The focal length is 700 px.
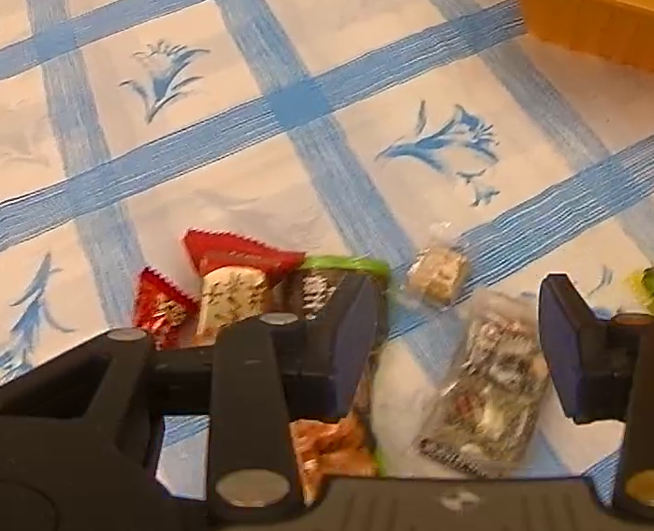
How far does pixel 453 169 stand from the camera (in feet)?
1.073

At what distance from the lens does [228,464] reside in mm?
72

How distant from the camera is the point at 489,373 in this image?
0.849 feet

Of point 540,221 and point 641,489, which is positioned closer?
point 641,489

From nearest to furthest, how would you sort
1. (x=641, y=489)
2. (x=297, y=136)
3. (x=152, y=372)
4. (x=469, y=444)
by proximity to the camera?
1. (x=641, y=489)
2. (x=152, y=372)
3. (x=469, y=444)
4. (x=297, y=136)

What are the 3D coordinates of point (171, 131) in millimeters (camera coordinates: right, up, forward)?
(-82, 66, 352)

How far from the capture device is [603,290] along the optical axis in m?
0.292

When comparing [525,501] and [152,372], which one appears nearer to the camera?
[525,501]

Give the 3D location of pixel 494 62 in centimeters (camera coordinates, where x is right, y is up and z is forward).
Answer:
(9.0, 10.9, 35.8)

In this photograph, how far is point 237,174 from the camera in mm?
336

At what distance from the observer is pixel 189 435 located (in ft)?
0.906

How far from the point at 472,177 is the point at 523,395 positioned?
4.61 inches

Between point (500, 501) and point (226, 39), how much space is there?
0.357 m

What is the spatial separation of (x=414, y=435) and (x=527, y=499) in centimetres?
21.5

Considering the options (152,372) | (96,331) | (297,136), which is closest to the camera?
(152,372)

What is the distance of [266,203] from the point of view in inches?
12.88

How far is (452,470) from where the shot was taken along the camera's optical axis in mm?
246

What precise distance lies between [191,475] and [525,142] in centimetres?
22.0

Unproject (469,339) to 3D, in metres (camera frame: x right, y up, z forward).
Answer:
(0.054, -0.030, 0.266)

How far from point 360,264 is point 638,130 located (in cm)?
16.5

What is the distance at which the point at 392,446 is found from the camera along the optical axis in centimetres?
27.1

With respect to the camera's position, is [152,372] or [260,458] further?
[152,372]

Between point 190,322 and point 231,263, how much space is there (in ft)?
0.124
